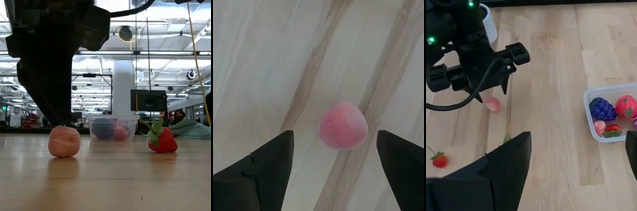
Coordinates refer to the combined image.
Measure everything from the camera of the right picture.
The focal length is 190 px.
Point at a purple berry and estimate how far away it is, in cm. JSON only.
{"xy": [602, 108], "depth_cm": 39.7}
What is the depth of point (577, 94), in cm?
46.3
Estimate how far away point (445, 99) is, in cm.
45.0
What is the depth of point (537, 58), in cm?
51.5
